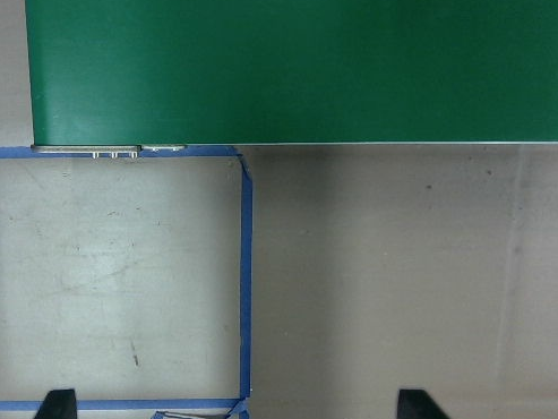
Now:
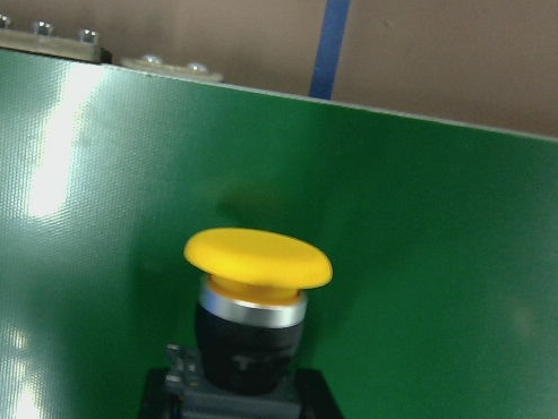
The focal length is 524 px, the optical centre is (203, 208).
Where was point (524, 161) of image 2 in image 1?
out of view
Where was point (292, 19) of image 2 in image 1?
out of view
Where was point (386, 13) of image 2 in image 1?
out of view
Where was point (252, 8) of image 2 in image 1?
out of view
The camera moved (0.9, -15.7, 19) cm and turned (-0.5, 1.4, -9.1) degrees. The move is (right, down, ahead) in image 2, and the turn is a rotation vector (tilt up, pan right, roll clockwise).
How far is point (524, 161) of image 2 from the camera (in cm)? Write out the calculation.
In image 1: out of view, so can't triangulate
Depth ≈ 16.6 cm
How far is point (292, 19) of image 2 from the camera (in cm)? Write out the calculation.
In image 1: out of view, so can't triangulate
Depth ≈ 22.2 cm
